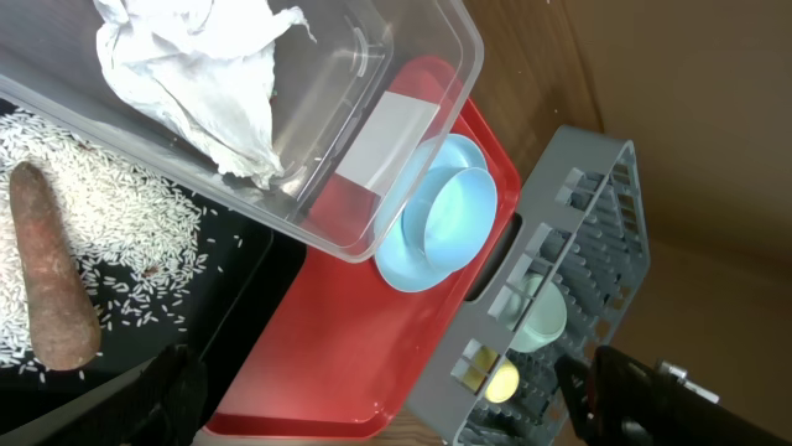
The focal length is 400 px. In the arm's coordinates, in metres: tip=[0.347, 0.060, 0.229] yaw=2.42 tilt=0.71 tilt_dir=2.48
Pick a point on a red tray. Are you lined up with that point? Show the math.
Red tray: at (328, 376)
Where the gripper would land if it went straight down: (201, 199)
Error right in the image ≈ 0.118 m
Error up in the image ≈ -0.265 m
Image right, in the arm's axes = (cos(yaw), sin(yaw)) = (cos(2.42), sin(2.42)) = (-0.751, 0.661)
Image up, in the arm's axes = (-sin(yaw), cos(yaw)) = (-0.661, -0.751)
Move = error right × image right + error up × image up = 0.118 × (-0.751, 0.661) + (-0.265) × (-0.661, -0.751) = (0.087, 0.277) m
Goal = tip + move = (0.347, 0.060) + (0.087, 0.277) = (0.434, 0.337) m
Length of the move = √(0.087² + 0.277²) = 0.290 m
Lined up (within 0.02 m)? 0.290 ≥ 0.02, so no
